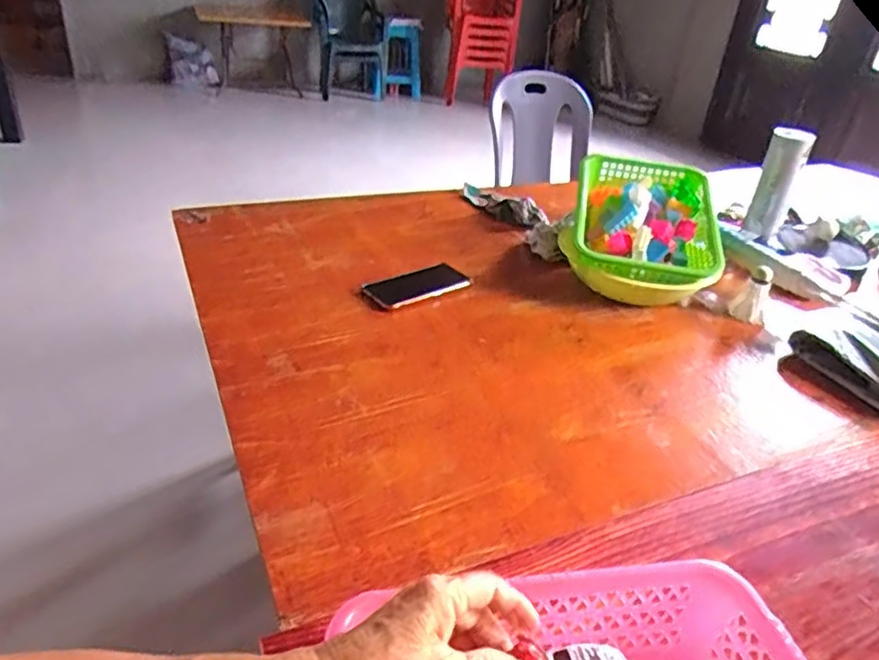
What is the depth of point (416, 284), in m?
0.989
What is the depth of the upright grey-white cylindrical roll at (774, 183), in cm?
114.0
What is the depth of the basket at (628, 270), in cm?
107.6
